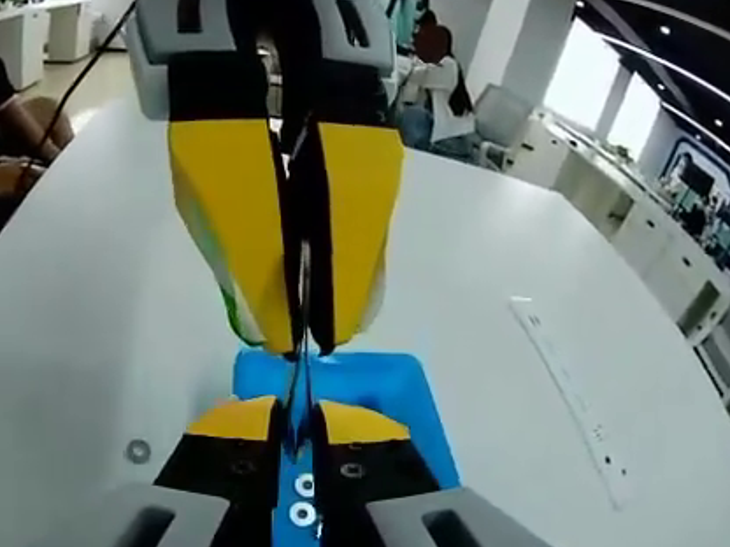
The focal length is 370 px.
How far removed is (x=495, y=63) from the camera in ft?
11.491

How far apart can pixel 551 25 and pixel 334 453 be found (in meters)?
4.669

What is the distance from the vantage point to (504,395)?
1.064ft

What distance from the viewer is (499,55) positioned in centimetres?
343.5

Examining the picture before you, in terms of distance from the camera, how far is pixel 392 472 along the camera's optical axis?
77 millimetres

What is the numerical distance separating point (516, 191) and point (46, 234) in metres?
0.891

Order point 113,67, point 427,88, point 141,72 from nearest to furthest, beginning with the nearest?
point 141,72 → point 427,88 → point 113,67

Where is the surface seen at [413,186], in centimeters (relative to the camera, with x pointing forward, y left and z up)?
(61.0, -8.3, 14.4)

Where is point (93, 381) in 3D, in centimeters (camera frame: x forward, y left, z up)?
(18.9, 17.3, -7.8)

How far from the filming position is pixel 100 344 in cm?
21.1

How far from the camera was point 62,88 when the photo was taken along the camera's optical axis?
1.994 m

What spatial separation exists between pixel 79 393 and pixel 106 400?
0.019 m

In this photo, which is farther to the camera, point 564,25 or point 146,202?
point 564,25

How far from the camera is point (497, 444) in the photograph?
10.96 inches

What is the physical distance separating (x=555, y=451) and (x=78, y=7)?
4359 mm

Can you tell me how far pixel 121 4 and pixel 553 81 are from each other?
533.8 centimetres

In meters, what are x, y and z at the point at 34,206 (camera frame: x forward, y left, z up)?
(0.263, 0.335, 0.061)

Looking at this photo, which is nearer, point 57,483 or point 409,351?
point 57,483

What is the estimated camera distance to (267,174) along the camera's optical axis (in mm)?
75

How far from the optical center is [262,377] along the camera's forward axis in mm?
213

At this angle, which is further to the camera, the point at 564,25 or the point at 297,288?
the point at 564,25

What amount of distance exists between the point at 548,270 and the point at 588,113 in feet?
17.522

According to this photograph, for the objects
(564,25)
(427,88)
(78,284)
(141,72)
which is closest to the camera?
(141,72)
